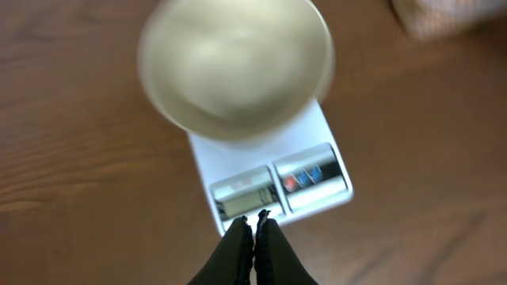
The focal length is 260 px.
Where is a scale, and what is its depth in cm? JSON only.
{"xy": [280, 174], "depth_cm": 28.0}
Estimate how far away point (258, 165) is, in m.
0.281
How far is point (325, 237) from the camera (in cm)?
28.1
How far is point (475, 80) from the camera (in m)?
0.316
